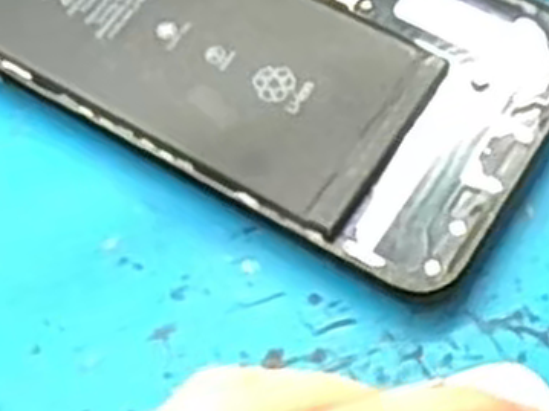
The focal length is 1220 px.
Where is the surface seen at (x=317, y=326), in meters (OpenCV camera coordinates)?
(0.008, 0.023, 0.235)

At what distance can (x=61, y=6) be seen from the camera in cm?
26.6

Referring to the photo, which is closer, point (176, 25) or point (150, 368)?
point (150, 368)

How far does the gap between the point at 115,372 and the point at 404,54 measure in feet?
0.293

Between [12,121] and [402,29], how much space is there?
0.281 ft

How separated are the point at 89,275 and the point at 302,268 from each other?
0.139 ft

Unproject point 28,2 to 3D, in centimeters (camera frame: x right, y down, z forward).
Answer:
(-5.4, -4.5, 26.8)

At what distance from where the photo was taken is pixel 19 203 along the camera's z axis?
252 mm

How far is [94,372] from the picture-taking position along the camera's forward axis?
234 mm

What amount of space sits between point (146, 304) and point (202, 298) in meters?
0.011

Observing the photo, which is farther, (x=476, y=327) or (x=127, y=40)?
(x=127, y=40)

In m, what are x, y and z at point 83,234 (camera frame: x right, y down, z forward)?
(-0.039, 0.006, 0.248)

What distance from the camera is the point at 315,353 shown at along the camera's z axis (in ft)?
0.764

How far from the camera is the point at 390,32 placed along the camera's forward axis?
260 mm

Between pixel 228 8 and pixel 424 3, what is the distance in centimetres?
4.3

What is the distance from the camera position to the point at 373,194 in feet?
0.796

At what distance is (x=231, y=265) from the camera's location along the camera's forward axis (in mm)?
243

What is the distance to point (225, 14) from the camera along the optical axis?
26.4 cm

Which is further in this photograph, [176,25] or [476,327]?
[176,25]

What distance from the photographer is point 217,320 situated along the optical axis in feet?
0.779

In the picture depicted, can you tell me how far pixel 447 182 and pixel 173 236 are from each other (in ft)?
0.184
